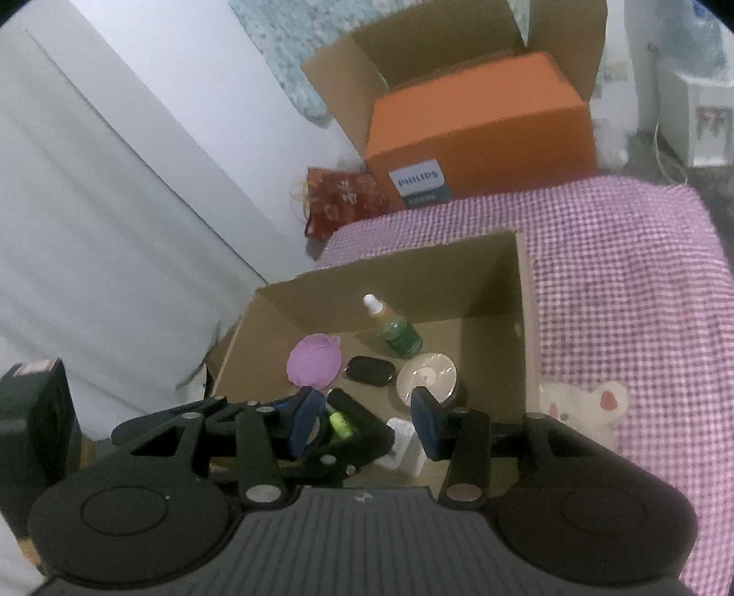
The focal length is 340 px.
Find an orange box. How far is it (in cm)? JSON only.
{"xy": [505, 125], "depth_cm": 45.6}
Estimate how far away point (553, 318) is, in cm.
30.1
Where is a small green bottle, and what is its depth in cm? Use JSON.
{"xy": [396, 329], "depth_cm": 32.6}
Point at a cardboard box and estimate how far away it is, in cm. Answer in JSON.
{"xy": [424, 87], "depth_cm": 58.5}
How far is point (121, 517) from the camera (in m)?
0.040
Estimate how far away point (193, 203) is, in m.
1.037
